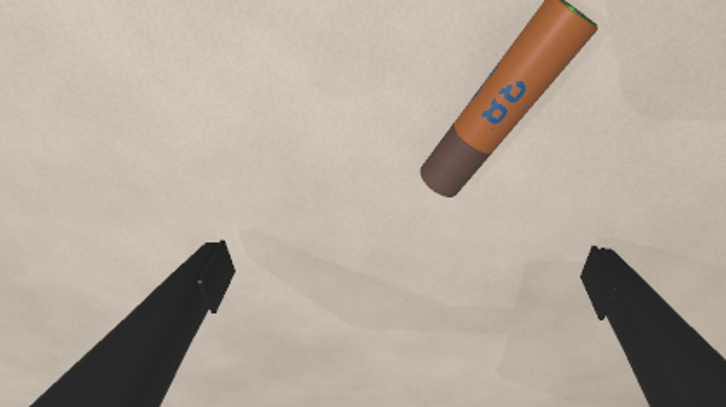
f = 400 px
Prompt: Which side of the fingers is the battery on, and how far over? Give it in cm. Reply in plain English.
Response: It's 1.9 cm right.

Prompt: How far in the gripper's pointing direction does the surface at (248, 260) lie beyond the fingertips? Give it in cm. Reply in plain English.
Response: 0.8 cm more.

Prompt: Is the surface at (248, 260) on the gripper's line, within 3 cm? Yes or no?
Response: No

